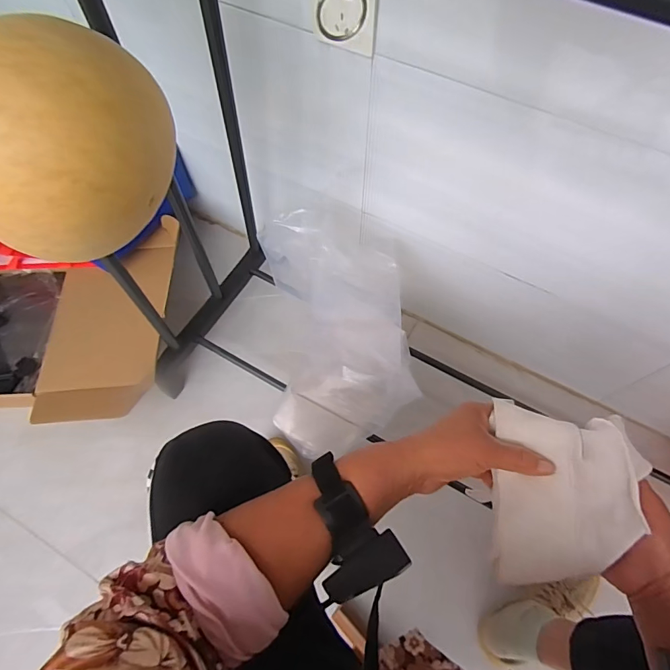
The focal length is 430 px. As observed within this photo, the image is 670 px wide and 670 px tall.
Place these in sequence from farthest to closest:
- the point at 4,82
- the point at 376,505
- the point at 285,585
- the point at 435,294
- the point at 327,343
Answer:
the point at 435,294, the point at 327,343, the point at 376,505, the point at 285,585, the point at 4,82

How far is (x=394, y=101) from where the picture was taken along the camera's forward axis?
0.603m

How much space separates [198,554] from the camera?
0.314m

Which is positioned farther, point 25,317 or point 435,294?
point 25,317

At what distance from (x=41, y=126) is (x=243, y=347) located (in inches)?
29.95

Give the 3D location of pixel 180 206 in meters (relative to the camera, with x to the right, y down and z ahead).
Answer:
(-0.231, -0.192, 0.639)

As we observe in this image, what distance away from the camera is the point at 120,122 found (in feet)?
0.970

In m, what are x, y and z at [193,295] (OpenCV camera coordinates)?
(-0.314, -0.089, 0.955)

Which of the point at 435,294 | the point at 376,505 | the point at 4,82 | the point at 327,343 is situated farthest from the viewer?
the point at 435,294

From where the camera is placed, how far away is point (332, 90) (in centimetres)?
61.0

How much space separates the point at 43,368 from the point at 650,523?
40.68 inches

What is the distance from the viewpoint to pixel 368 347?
669 mm

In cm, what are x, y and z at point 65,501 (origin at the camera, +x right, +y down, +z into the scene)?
(-51.8, 31.9, 82.3)

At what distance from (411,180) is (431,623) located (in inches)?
29.69

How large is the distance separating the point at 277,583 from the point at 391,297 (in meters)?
0.481

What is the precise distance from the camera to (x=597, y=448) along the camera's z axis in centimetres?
36.2

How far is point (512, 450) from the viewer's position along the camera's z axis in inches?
14.48

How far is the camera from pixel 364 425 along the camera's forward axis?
0.728 metres

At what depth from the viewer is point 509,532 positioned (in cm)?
37.7

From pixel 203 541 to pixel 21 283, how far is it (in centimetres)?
102.3

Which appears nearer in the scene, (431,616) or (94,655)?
(94,655)

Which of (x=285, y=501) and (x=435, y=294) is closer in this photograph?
(x=285, y=501)

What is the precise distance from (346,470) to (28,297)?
1.048 meters
